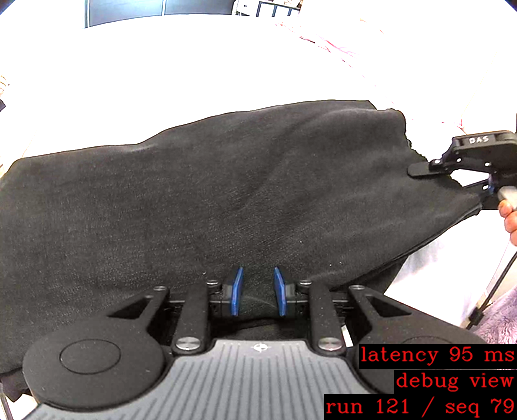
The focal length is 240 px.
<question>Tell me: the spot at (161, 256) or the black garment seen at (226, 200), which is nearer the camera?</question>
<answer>It looks like the spot at (161, 256) is nearer.</answer>
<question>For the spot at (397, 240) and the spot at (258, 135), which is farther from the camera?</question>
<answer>I think the spot at (258, 135).</answer>
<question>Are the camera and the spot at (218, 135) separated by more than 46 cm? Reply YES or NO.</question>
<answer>NO</answer>
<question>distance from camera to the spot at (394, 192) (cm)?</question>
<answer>Somewhere near 19.7 cm.</answer>
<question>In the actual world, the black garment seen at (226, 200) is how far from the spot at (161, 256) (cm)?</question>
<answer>Roughly 6.0 cm in a straight line.</answer>
